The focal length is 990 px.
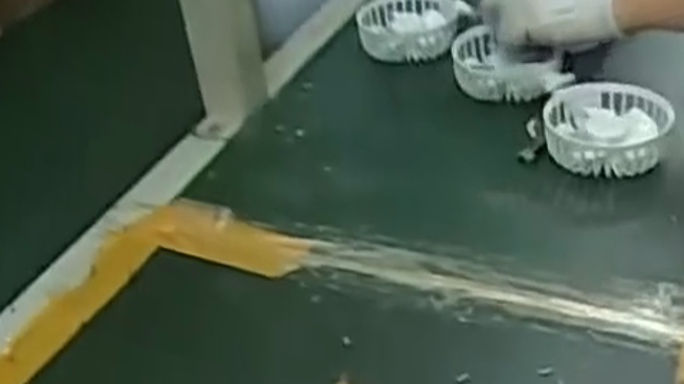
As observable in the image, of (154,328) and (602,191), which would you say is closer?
(154,328)

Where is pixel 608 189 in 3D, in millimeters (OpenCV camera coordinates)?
(190, -2, 702)

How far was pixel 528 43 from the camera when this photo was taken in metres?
0.794

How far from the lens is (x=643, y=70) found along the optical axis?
0.840m

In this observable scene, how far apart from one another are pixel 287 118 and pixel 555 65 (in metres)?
0.225

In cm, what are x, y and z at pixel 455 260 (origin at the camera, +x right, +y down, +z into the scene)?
(7.3, 4.4, 63.6)

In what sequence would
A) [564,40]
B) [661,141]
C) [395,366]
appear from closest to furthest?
[395,366]
[661,141]
[564,40]

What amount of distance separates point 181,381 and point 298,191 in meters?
0.209

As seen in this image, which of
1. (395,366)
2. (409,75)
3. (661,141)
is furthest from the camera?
(409,75)

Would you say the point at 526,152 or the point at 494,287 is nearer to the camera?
the point at 494,287

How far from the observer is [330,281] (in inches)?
24.80

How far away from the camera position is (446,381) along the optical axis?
1.799ft

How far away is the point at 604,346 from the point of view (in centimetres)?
56.1

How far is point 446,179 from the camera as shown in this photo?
732 mm

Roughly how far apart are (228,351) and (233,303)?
4.0 centimetres

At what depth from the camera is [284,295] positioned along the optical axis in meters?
0.624

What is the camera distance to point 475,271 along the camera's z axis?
24.53 inches

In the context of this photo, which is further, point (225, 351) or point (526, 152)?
point (526, 152)

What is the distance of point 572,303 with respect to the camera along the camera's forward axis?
23.21 inches

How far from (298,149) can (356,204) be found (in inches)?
3.23

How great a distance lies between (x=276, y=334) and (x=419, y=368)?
0.307 feet

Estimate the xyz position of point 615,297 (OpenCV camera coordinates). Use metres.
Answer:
(0.164, 0.063, 0.592)

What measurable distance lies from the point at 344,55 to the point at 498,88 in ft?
0.519
